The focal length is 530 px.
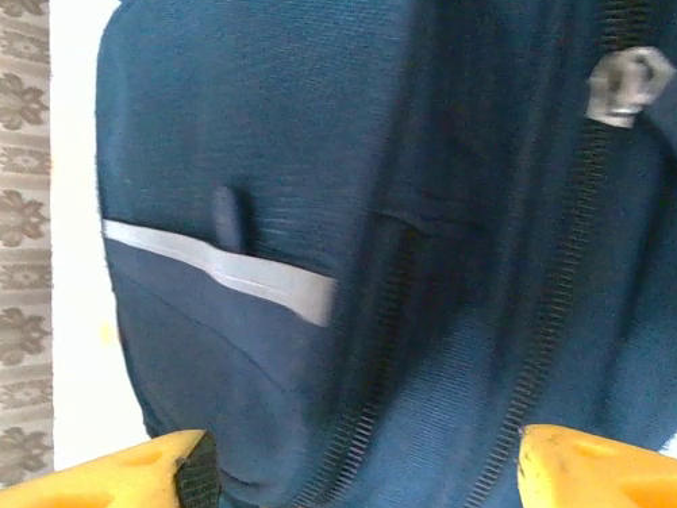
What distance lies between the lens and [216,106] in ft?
0.501

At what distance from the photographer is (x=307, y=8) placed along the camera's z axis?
0.119 m

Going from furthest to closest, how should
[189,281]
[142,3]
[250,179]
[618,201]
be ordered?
[142,3] → [189,281] → [250,179] → [618,201]

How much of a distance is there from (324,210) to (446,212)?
0.025 meters

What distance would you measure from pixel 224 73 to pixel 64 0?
0.544 m

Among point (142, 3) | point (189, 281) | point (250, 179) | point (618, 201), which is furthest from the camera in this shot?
point (142, 3)

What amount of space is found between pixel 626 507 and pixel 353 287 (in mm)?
57

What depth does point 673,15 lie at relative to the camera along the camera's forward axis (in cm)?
9.5

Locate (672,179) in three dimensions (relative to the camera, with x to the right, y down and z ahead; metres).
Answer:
(0.070, -0.016, 0.106)

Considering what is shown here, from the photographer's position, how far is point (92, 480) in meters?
0.073

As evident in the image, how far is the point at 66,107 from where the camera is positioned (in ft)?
1.851

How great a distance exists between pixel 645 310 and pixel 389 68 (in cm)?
7.6

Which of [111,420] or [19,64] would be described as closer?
[111,420]

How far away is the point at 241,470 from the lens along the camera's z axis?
131 mm

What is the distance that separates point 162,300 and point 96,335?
1.177 ft

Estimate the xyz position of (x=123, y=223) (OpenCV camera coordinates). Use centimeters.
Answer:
(-9.2, -1.3, 23.0)

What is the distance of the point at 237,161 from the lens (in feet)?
0.470

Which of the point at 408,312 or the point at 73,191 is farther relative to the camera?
the point at 73,191

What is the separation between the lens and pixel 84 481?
0.240 ft

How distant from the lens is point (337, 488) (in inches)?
4.53

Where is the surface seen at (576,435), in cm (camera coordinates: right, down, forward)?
(3.8, 2.9, 8.2)

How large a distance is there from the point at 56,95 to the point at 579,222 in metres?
0.628
